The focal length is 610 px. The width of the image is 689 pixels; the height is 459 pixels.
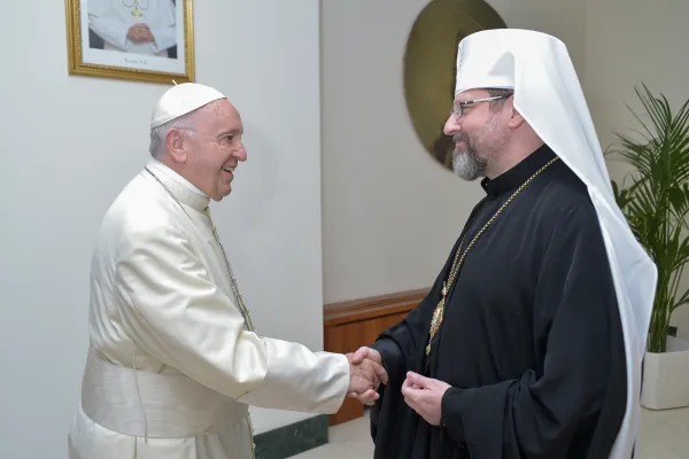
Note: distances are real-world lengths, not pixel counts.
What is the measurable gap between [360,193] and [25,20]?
2.47 m

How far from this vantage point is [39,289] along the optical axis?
2.51m

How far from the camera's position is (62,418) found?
262cm

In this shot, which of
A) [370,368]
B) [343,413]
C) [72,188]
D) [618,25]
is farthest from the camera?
[618,25]

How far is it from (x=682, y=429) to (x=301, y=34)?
3.32 meters

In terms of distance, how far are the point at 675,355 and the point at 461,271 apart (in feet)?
10.5

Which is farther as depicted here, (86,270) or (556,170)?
(86,270)

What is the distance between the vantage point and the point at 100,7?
8.39 ft

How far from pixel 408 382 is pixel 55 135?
1.79 meters

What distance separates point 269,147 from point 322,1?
1.41m

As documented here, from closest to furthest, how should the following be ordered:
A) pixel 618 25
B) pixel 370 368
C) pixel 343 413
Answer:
1. pixel 370 368
2. pixel 343 413
3. pixel 618 25

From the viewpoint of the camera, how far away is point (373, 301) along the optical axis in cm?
429

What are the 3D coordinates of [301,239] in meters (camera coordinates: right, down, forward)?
(-0.24, 0.05, 3.37)

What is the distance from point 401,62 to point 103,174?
2.56 metres

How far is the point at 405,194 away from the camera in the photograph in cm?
466

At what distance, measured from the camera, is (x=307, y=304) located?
3451 millimetres

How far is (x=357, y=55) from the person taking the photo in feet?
13.9

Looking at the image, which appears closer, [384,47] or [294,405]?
[294,405]

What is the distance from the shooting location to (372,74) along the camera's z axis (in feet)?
14.2

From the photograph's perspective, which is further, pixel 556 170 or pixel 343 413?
pixel 343 413

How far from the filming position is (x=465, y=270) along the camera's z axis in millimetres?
1646

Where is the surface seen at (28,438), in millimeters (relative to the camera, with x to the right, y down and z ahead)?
(-1320, 875, 2535)

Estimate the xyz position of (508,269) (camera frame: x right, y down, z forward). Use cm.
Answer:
(41, 10, 151)
